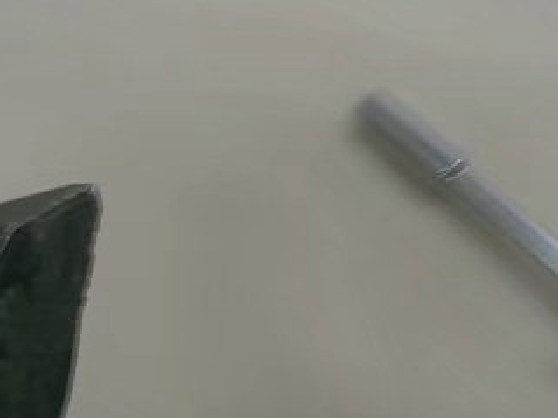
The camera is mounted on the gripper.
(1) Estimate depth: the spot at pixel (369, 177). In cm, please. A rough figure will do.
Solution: 18
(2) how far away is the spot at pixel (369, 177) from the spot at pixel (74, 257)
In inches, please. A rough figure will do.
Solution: 4
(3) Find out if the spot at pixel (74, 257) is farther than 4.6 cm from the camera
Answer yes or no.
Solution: yes
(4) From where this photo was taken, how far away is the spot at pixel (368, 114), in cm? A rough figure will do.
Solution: 19
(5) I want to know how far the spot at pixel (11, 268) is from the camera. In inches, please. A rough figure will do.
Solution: 3
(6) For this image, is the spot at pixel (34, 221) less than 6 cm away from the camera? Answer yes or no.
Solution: no
